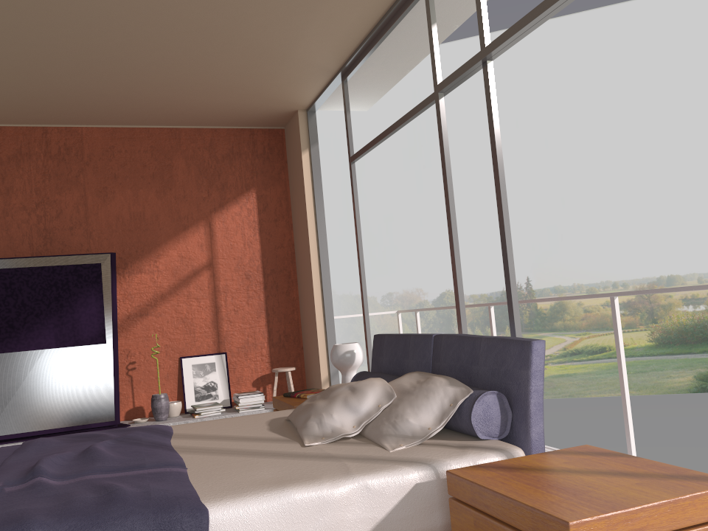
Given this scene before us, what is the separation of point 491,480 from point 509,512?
0.61 ft

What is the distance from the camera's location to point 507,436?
2.59 meters

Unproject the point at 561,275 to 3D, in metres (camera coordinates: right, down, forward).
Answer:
(6.89, 0.33, 21.76)

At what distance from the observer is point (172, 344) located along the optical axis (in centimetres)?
646

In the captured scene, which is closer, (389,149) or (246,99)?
(246,99)

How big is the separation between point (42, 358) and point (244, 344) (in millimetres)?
1892

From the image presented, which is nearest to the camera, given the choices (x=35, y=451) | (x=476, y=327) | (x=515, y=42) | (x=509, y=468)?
(x=509, y=468)

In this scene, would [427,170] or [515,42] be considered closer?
[515,42]

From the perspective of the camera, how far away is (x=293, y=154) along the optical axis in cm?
679

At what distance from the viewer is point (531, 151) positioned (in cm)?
2226

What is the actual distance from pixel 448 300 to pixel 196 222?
56.4 ft

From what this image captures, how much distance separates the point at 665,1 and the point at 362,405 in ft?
74.0

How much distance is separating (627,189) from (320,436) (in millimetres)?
20703

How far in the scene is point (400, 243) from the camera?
23707mm

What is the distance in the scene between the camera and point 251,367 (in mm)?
6689

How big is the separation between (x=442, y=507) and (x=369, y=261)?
21901 mm

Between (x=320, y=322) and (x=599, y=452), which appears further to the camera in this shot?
(x=320, y=322)

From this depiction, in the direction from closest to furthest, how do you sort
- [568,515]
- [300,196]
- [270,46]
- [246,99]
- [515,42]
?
[568,515] → [515,42] → [270,46] → [246,99] → [300,196]

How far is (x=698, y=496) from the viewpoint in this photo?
1.67 meters

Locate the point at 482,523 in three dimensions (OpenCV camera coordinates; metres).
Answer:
(0.38, 0.76, 1.92)

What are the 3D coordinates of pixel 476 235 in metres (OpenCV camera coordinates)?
(4.24, -1.04, 22.79)

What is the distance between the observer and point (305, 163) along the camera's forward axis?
21.3 feet

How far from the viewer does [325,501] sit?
208 cm
